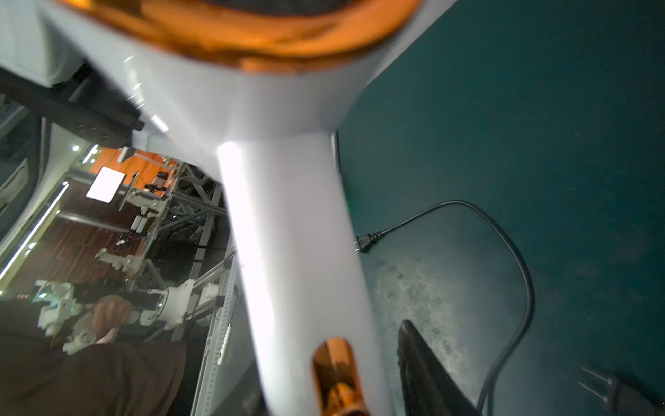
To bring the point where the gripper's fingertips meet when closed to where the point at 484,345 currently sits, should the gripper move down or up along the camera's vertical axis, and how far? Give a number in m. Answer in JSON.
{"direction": "down", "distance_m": 0.093}

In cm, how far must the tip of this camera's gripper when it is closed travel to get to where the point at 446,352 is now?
24.6

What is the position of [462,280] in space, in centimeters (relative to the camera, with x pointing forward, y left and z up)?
(29.0, -15.1, -9.0)

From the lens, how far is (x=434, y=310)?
0.987 feet

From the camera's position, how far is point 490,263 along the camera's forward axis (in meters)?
0.276

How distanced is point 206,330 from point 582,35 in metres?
1.102

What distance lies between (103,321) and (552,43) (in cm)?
127.9

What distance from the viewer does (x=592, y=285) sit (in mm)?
213

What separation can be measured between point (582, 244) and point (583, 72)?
0.199m

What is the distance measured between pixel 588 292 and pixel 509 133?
0.194 meters

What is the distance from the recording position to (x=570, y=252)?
232mm

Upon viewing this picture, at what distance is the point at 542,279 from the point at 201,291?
3.472 ft

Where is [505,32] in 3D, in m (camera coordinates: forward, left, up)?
(0.379, -0.268, 0.257)

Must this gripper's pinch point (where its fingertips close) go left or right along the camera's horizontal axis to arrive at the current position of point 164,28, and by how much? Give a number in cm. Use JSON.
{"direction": "left", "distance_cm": 2.9}

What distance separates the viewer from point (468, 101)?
38.3 centimetres

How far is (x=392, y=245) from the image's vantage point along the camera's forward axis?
1.256 feet

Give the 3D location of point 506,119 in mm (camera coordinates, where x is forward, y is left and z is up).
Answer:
(326, -232, 107)

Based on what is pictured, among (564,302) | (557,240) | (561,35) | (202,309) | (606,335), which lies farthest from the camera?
(202,309)

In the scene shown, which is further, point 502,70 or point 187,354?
point 187,354

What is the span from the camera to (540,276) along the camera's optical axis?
0.791ft

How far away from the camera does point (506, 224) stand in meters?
0.280

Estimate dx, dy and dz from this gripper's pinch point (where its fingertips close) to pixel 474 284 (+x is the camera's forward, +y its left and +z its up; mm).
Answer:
(184, -160, -41)

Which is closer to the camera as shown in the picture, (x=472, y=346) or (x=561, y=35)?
(x=472, y=346)

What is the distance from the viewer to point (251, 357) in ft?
0.257

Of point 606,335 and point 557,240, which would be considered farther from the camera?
point 557,240

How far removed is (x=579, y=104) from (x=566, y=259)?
17.2cm

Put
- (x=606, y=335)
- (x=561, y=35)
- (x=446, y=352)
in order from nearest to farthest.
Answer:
(x=606, y=335), (x=446, y=352), (x=561, y=35)
